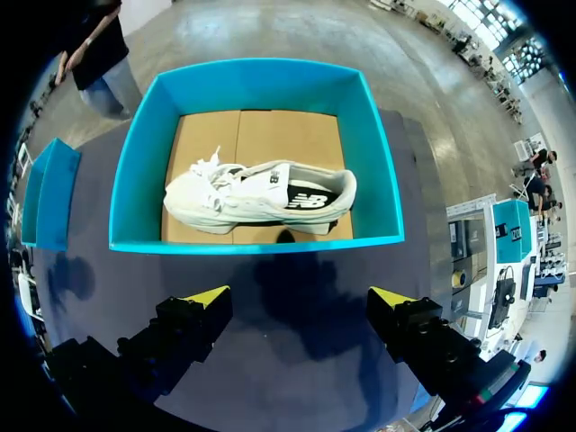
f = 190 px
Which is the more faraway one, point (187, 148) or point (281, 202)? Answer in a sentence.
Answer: Comparing point (187, 148) with point (281, 202), the object at greater depth is point (187, 148).
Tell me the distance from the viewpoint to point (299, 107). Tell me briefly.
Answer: The depth at point (299, 107) is 342 mm.
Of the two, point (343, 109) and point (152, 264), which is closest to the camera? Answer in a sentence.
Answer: Of point (343, 109) and point (152, 264), the camera is closer to point (152, 264).
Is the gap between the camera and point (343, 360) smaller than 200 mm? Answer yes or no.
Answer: no
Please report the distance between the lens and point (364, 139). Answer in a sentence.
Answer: The distance from the camera to point (364, 139) comes out to 272 mm.
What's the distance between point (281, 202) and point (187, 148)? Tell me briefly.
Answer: The distance separating point (281, 202) and point (187, 148) is roughly 253 mm.
